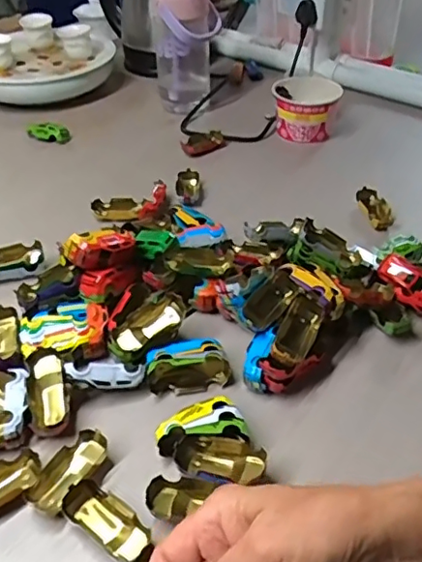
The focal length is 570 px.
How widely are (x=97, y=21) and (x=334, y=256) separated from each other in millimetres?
775

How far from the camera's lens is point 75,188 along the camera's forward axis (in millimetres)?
722

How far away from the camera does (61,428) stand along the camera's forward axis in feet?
1.399

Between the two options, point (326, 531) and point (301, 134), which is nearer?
point (326, 531)

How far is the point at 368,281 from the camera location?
53.5cm

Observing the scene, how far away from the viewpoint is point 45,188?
0.736m

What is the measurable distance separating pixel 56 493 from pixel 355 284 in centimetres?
31.3

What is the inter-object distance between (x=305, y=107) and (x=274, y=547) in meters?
0.603

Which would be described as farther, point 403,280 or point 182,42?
point 182,42

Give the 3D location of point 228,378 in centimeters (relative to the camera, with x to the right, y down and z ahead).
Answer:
(1.5, 8.1, 46.9)

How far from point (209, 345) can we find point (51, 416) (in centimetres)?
13.4

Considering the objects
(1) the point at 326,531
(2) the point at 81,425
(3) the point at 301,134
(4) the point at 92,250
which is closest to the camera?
(1) the point at 326,531

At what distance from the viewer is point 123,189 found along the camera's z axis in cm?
70.5

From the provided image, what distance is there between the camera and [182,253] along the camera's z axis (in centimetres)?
54.8

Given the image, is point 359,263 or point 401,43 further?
point 401,43

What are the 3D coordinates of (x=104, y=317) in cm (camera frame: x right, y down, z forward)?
(-9.5, 3.3, 51.0)

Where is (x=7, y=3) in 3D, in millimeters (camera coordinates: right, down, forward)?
(-788, -1076, 2225)

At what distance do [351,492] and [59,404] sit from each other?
24.8cm

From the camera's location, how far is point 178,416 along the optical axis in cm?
41.9

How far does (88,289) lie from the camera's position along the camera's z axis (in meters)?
0.514

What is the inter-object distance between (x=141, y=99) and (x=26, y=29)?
259 mm

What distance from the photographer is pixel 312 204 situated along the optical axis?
0.689m

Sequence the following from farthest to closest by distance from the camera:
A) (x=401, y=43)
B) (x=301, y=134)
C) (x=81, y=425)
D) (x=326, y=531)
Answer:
(x=401, y=43), (x=301, y=134), (x=81, y=425), (x=326, y=531)
